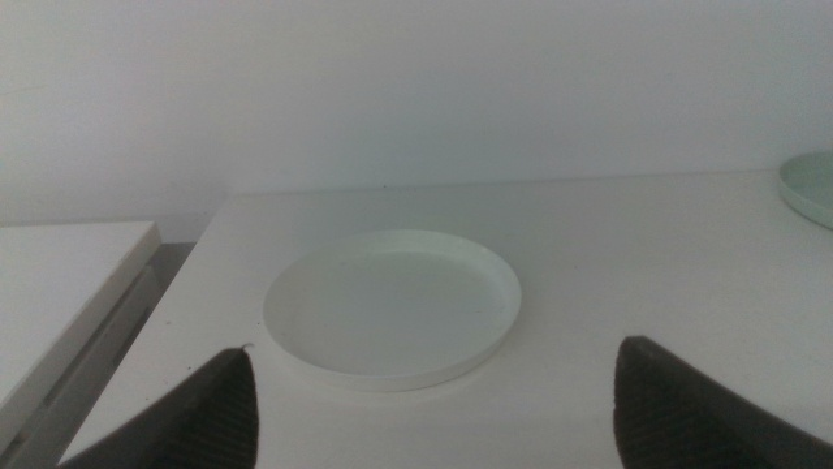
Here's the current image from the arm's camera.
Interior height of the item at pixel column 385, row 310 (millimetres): 17
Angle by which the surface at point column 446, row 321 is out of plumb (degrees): 89
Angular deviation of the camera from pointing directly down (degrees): 62
